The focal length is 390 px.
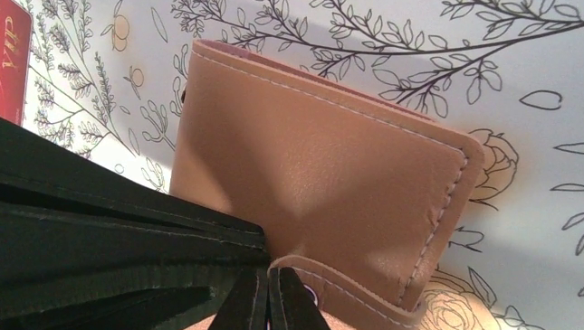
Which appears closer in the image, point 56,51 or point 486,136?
point 486,136

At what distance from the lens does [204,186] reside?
0.114 meters

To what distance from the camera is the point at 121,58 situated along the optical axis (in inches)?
5.72

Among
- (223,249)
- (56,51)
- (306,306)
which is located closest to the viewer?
(306,306)

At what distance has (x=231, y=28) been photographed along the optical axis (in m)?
0.116

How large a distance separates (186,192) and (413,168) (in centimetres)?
6.8

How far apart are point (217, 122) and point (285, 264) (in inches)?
1.65

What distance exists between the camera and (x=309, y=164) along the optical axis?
9.4 centimetres

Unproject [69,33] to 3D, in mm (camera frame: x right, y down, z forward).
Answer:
(-97, -57, 160)

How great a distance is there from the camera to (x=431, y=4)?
0.087m

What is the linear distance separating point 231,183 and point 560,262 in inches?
3.08

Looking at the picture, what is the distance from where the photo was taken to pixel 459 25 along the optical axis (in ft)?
0.281

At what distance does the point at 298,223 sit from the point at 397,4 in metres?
0.058

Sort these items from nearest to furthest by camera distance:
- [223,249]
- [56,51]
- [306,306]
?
[306,306], [223,249], [56,51]

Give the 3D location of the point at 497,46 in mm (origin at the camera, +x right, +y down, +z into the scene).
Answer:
(43, -25, 83)

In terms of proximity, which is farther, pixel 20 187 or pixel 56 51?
pixel 56 51

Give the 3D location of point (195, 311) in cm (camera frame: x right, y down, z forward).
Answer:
(-2.5, 3.7, 9.8)

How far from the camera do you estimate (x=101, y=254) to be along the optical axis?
0.237ft

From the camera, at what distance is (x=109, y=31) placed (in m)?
0.146

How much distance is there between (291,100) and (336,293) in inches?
1.87

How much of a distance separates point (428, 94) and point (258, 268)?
5.7 cm

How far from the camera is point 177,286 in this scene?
0.086m

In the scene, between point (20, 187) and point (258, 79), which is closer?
point (20, 187)
